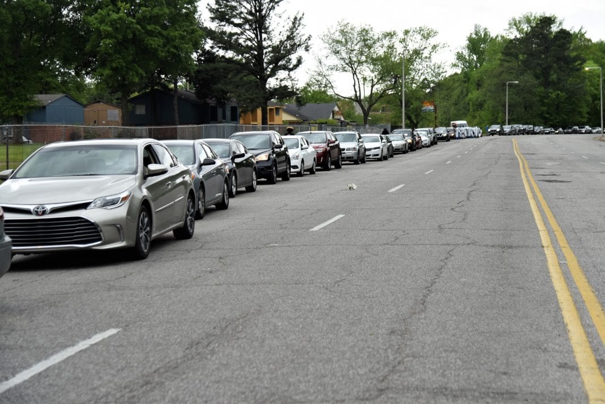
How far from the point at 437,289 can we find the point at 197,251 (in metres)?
3.99

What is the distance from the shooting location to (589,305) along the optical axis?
6.74m

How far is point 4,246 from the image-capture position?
6.64 meters

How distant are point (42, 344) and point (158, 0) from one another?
5970cm

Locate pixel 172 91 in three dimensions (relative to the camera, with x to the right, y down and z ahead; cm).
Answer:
(-1276, -1084, 7869)

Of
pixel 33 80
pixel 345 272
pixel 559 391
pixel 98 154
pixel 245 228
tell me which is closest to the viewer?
pixel 559 391

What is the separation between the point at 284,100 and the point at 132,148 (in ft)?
185

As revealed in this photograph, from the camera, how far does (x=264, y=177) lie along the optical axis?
24703 millimetres

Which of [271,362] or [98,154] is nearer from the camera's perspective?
[271,362]

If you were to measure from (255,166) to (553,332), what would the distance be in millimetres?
16398

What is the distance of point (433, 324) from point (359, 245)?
4532 mm

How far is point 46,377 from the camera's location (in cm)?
487

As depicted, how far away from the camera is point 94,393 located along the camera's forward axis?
4523 millimetres

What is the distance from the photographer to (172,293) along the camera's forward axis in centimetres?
751

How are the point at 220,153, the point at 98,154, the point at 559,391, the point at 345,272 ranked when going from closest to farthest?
the point at 559,391
the point at 345,272
the point at 98,154
the point at 220,153

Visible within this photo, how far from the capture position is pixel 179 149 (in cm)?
1625

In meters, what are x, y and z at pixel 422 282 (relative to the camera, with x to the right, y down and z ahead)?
(1.17, 0.78, 7.81)

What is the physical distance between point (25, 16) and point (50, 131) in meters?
35.2

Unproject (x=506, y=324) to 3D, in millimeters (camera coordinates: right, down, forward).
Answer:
(1533, 925, 6035)

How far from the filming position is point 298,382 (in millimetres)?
4656

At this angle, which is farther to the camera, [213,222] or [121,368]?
[213,222]

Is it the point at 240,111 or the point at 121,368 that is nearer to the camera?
the point at 121,368

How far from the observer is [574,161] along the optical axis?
115 feet
